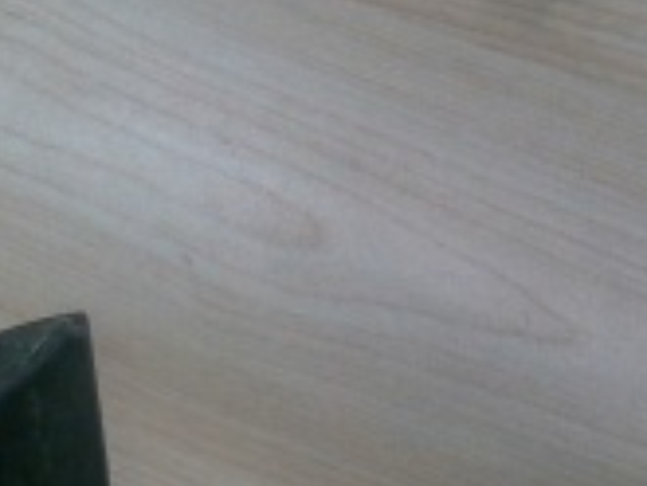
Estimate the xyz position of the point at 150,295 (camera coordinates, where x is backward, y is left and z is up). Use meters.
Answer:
(-0.155, 0.030, -0.010)

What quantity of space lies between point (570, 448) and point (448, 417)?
0.021m

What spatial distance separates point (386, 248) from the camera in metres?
0.154

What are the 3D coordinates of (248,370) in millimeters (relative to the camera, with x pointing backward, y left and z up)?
(-149, 12, -22)

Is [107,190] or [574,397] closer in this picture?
[574,397]

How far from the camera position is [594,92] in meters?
0.160

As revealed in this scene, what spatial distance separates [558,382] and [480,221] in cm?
3.2

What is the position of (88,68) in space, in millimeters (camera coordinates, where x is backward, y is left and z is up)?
(-171, 44, 33)

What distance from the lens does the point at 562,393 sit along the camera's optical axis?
0.465ft

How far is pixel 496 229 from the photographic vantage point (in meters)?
0.153

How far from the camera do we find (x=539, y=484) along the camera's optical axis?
0.137 metres

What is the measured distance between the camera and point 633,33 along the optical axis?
0.535 feet

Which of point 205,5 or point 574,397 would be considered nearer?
point 574,397

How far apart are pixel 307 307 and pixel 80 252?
4.2cm

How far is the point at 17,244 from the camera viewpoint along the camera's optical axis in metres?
0.160

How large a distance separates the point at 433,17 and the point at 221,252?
0.062 metres

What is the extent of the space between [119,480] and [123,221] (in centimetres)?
4.6

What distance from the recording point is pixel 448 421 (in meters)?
0.142

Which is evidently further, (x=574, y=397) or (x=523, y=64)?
(x=523, y=64)

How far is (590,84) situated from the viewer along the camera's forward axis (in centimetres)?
16.0

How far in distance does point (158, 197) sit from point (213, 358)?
0.032 metres
